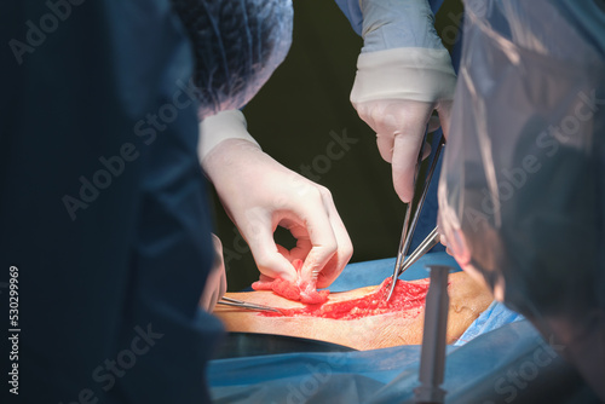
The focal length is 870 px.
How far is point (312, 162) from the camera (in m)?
0.95
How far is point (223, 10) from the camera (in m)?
0.48
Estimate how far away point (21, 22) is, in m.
0.41
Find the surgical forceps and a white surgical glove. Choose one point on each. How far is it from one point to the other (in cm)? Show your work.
Surgical forceps: at (414, 220), depth ≈ 73.1 cm
White surgical glove: at (272, 205), depth ≈ 69.2 cm
Difference across the image ≈ 11.9 cm
Depth difference = 73.1 - 69.2 = 3.9 cm
Total distance = sqrt(difference across the image^2 + depth difference^2) = sqrt(11.9^2 + 3.9^2) = 12.5 cm
